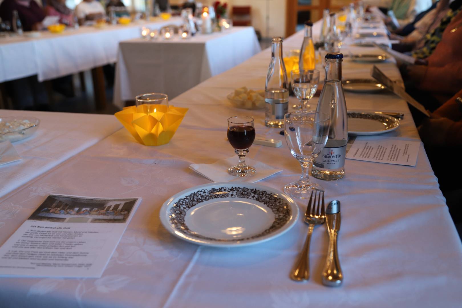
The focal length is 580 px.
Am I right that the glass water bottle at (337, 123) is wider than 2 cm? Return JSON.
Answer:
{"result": true}
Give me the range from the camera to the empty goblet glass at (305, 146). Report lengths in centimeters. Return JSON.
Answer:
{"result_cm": 88.3}
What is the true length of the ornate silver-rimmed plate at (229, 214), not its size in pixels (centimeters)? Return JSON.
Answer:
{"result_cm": 19.3}
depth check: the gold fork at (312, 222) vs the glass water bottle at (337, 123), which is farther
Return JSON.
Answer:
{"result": "glass water bottle"}
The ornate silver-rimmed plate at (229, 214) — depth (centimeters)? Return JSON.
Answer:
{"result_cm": 82.3}
